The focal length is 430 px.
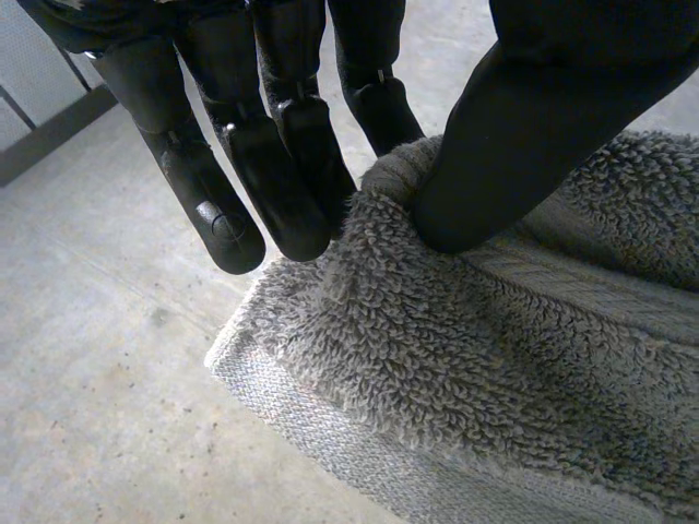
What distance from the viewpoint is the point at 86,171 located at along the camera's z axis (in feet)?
3.968

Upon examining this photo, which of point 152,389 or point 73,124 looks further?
point 73,124

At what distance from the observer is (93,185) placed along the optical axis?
1171 millimetres

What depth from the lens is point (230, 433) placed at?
0.743 metres

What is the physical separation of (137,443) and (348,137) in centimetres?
86.8

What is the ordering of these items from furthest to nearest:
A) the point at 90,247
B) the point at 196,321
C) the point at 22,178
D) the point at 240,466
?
the point at 22,178
the point at 90,247
the point at 196,321
the point at 240,466

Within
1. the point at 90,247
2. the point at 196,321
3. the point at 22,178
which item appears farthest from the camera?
the point at 22,178

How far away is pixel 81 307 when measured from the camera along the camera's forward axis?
935 mm

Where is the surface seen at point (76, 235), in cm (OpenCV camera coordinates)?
(-68.6, -7.6, 106.6)

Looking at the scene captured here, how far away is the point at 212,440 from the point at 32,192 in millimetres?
931

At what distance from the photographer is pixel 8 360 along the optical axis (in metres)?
0.875

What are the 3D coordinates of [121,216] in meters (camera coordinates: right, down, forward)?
(-0.584, -0.125, 1.087)

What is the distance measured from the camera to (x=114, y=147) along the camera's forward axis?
1260 mm

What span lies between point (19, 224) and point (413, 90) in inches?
44.80

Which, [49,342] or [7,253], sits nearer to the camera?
[49,342]

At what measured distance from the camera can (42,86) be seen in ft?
3.952

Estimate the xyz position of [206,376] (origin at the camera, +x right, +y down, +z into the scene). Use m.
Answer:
(-0.272, 0.209, 0.810)

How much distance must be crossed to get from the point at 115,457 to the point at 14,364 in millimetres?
335

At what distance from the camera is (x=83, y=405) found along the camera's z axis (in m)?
0.801

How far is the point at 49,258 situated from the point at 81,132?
49.9 centimetres

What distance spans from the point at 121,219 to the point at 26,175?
0.410 metres

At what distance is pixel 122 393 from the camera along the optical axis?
31.77 inches

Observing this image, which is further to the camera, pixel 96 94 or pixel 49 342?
pixel 96 94
